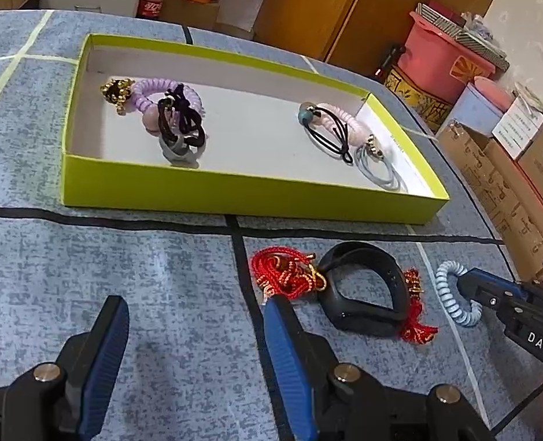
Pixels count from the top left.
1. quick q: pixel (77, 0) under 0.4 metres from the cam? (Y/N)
N
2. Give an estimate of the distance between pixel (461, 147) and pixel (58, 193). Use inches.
31.9 inches
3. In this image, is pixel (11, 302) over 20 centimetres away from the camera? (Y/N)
N
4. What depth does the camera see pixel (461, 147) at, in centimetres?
72.8 centimetres
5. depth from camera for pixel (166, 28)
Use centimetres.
33.5 centimetres
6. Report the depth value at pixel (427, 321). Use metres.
0.215 metres
